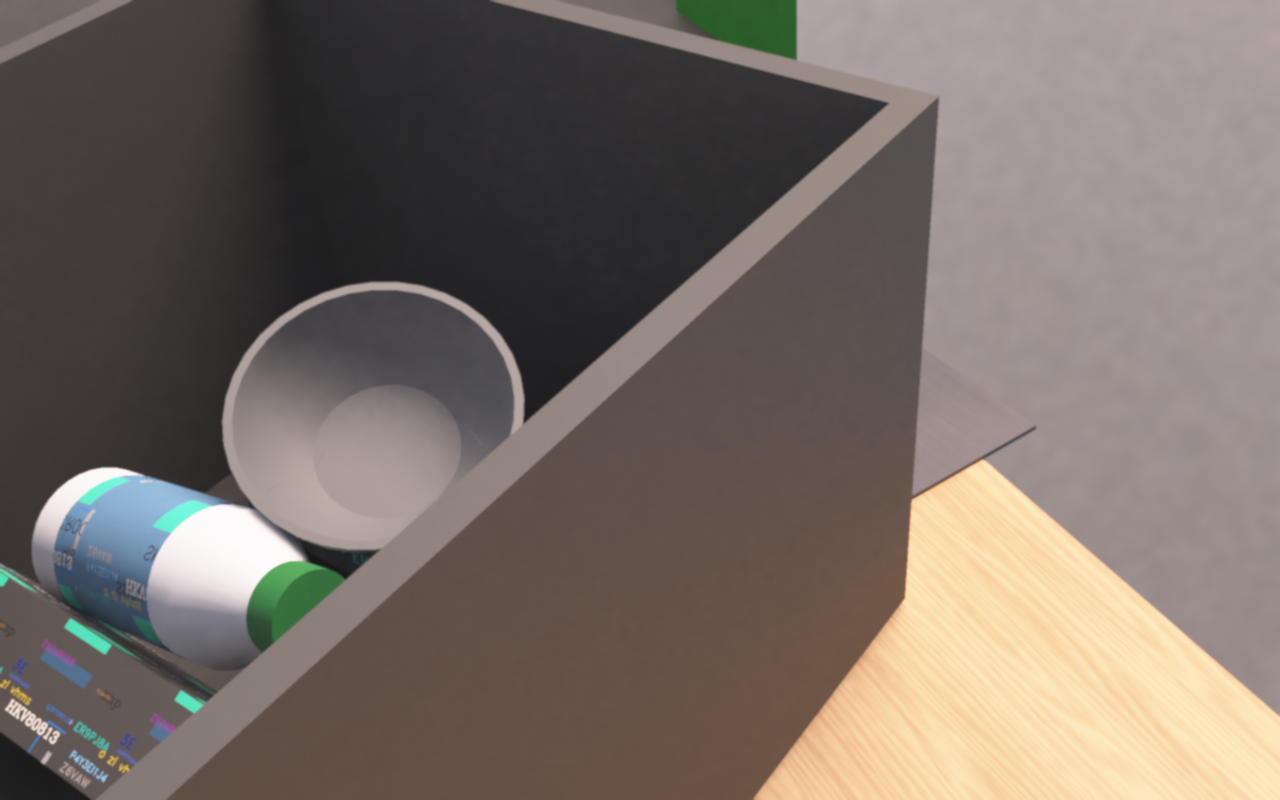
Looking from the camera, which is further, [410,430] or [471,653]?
[410,430]

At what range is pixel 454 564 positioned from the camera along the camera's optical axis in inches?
12.10

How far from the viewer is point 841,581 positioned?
50.8 centimetres

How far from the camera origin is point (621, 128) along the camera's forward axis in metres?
0.508

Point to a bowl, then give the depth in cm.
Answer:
[367,411], 50.6 cm

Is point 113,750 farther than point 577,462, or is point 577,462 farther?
point 113,750

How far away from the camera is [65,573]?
1.582 ft

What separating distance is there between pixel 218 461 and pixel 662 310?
1.148 ft

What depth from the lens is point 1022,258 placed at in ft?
3.525

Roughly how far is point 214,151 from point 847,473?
29.2 cm

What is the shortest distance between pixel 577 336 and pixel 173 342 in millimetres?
169

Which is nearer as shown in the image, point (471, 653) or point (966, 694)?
point (471, 653)

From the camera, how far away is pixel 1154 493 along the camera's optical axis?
1035mm

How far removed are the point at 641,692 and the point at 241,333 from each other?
309 mm

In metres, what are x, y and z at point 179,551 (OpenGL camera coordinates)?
(-0.141, -0.046, -0.445)

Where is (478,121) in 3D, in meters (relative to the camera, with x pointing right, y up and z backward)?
(-0.061, 0.106, -0.552)

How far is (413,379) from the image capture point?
1.673 ft

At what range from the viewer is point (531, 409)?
2.094 ft
